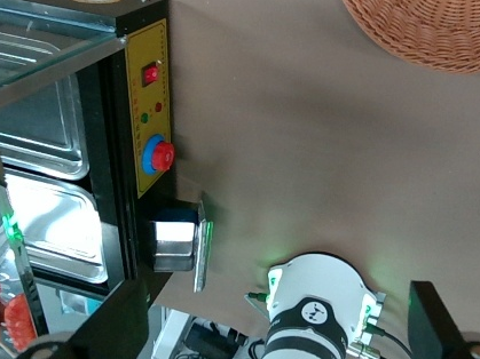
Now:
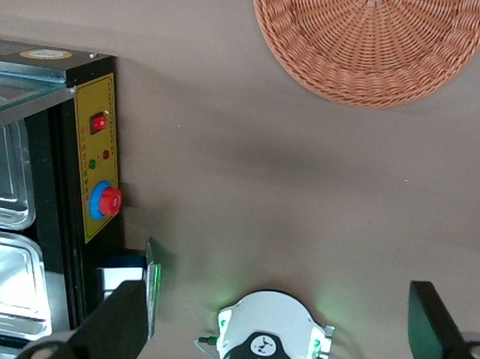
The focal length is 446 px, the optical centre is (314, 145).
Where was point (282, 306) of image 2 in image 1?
[334, 271]
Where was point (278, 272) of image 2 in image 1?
[332, 236]
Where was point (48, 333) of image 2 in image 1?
[104, 278]
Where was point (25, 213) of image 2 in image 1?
[79, 163]
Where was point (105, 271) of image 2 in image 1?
[158, 224]
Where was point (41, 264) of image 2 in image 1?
[96, 213]
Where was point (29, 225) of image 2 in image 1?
[83, 176]
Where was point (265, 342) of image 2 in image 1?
[316, 309]
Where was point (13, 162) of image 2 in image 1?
[65, 112]
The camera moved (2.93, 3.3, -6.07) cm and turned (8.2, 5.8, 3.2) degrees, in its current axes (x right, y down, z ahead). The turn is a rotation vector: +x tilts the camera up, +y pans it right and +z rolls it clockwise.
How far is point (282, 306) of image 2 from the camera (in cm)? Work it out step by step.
In image 1: (334, 271)
Lens distortion: small
Without the rotation = (334, 271) rotated by (-8.2, -5.8, -3.2) degrees = (298, 343)
Parallax in y = 343 - 306 = 37 px
Pixels from centre = 343 - 145 = 198 px
Depth = (focal length * move down - pixels from centre * move ahead) / parallax = (446 * 3.3 - 198 * (-6.07)) / 37 = (1471.8 - (-1201.86)) / 37 = 2673.66 / 37 = 72.3 cm
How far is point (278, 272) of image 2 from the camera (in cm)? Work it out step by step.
In image 1: (332, 236)
Lens distortion: small
Without the rotation = (332, 236) rotated by (-8.2, -5.8, -3.2) degrees = (294, 305)
Parallax in y = 305 - 272 = 33 px
Pixels from centre = 305 - 145 = 160 px
Depth = (focal length * move down - pixels from centre * move ahead) / parallax = (446 * 3.3 - 160 * (-6.07)) / 33 = (1471.8 - (-971.2)) / 33 = 2443 / 33 = 74.0 cm
